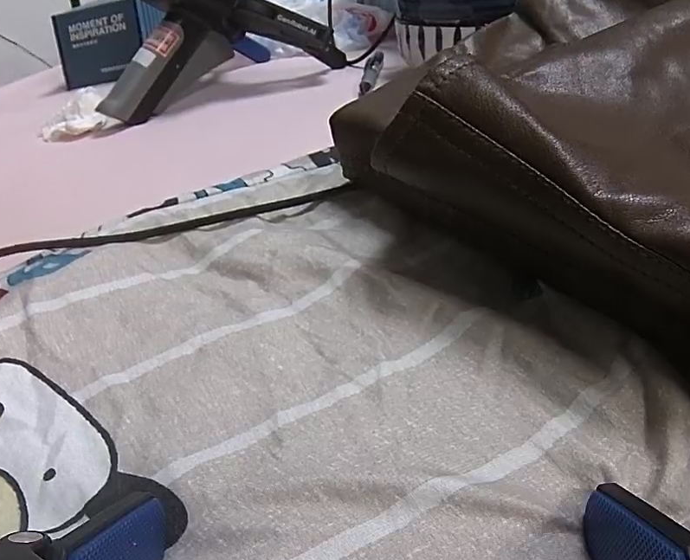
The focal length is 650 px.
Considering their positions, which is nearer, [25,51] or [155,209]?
[155,209]

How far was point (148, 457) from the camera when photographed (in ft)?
0.56

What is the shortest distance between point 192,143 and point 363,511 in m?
0.35

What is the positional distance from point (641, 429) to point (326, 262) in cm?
12.6

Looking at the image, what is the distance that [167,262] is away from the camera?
0.839ft

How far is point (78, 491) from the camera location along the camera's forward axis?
16.1cm

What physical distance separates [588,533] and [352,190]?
0.19 meters

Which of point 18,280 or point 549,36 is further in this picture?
point 549,36

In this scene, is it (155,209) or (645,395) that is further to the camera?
(155,209)

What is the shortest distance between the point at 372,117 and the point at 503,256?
0.09m

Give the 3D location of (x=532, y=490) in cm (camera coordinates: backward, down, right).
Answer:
(-14.6, 5.1, 4.5)

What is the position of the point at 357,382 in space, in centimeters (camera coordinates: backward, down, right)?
(-18.8, 3.0, 0.3)

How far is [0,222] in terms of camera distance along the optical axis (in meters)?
0.37

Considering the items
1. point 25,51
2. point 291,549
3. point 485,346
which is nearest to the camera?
point 291,549

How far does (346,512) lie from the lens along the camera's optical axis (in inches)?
5.82

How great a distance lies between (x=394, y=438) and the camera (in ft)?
0.55

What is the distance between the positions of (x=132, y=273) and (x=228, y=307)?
0.05 metres

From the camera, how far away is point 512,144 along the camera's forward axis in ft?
0.58

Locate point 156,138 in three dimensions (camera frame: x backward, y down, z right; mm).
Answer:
(-462, -107, -141)

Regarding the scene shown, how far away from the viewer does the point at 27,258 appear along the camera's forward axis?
10.37 inches

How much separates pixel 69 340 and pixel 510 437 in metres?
0.15

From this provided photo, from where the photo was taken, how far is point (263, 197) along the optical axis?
0.953 ft

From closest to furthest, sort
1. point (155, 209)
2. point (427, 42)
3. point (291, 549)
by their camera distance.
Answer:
point (291, 549), point (155, 209), point (427, 42)
